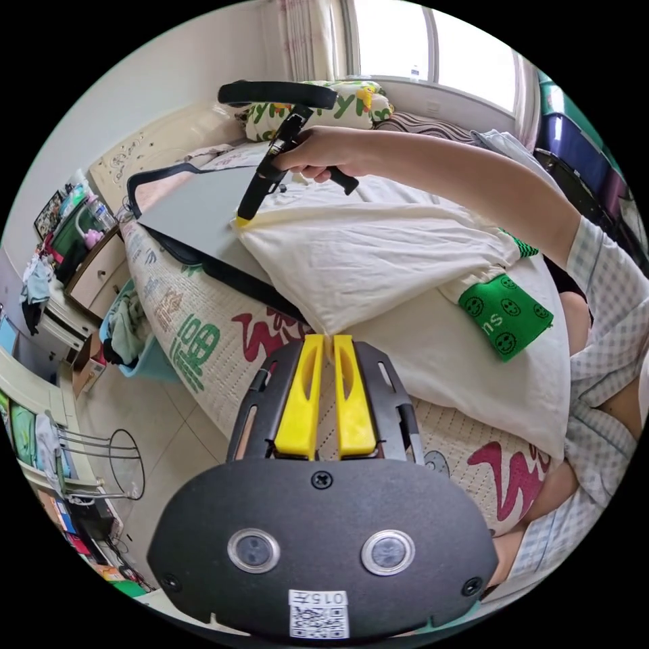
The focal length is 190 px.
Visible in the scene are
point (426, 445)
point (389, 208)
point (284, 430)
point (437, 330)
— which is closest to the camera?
point (284, 430)

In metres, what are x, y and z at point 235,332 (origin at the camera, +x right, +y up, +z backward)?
(-0.116, -0.002, -0.227)

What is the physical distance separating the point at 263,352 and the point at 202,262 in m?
0.231

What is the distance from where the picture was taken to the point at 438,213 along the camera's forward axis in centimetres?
27.0

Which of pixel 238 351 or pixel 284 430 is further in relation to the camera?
pixel 238 351

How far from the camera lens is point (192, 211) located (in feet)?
1.368

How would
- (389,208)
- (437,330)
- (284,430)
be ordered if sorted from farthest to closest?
(389,208), (437,330), (284,430)

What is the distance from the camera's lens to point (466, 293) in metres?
0.187

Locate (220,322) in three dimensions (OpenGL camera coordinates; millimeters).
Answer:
(-147, 11, -239)

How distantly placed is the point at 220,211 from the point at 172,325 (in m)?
0.308

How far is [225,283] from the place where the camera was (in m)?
0.265

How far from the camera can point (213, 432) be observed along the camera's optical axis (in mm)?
613

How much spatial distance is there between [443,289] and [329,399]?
189mm

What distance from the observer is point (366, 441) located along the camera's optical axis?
0.204ft

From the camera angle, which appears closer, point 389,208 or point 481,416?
point 481,416

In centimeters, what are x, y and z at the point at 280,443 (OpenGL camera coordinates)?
(-1.7, -4.1, -6.1)

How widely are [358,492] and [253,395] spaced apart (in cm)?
5.8

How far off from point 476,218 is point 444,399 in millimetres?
345

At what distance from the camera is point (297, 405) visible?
0.076 m

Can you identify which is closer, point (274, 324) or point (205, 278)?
point (274, 324)

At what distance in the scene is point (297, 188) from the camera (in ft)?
1.235

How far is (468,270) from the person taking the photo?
7.63 inches

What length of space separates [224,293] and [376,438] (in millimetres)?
285
